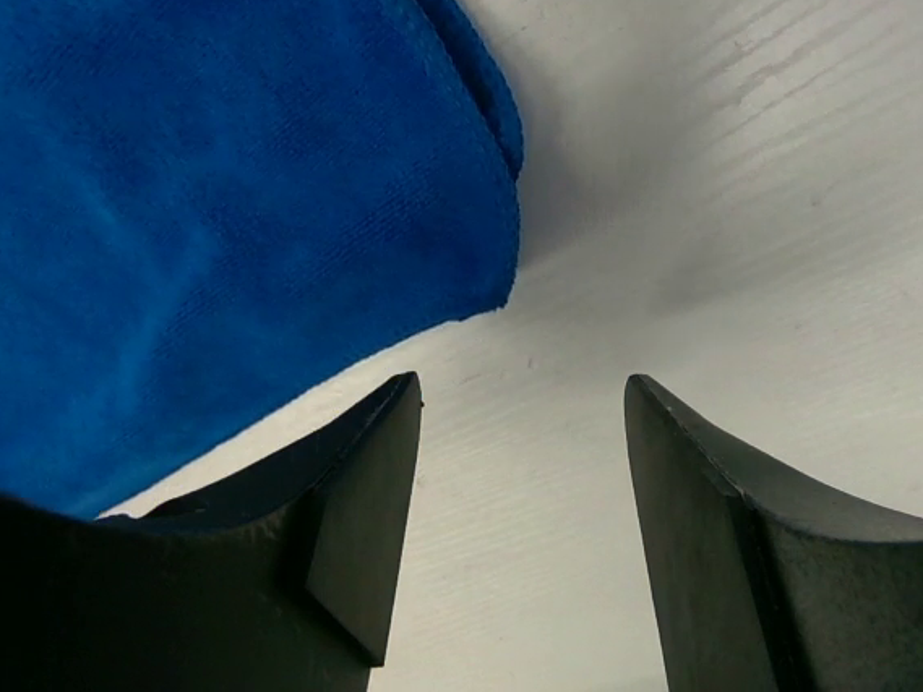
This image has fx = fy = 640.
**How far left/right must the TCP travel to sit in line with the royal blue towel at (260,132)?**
Estimate: 0.059 meters left.

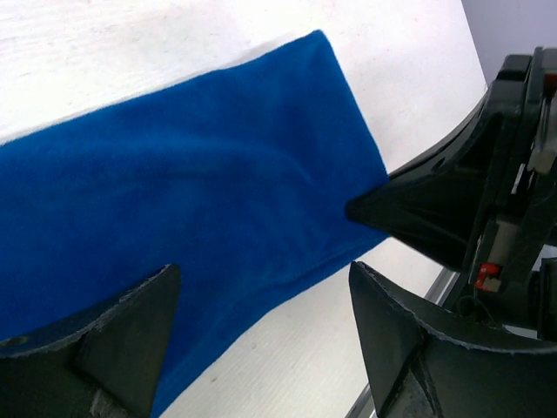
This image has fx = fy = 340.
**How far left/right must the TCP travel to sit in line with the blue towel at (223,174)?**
Estimate: 0.027 meters left.

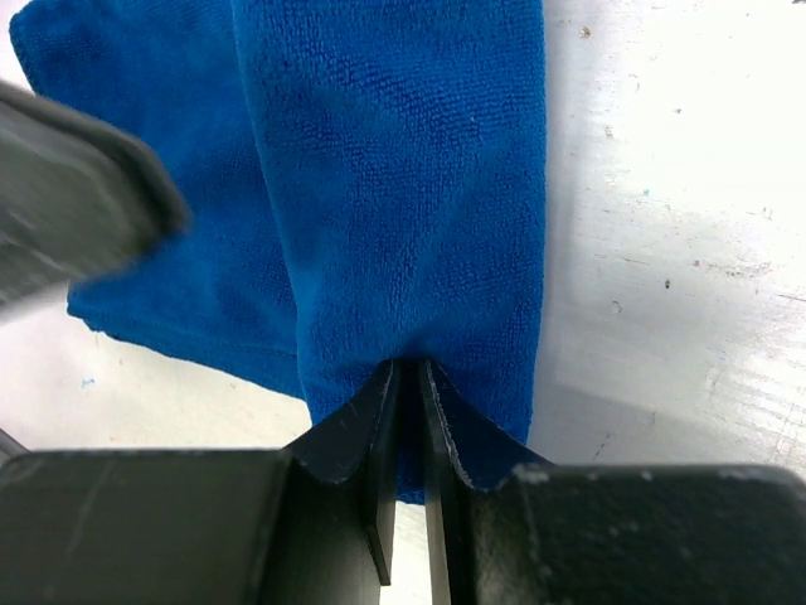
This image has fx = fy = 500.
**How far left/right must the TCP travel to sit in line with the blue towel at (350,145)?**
Estimate: 0.014 meters left.

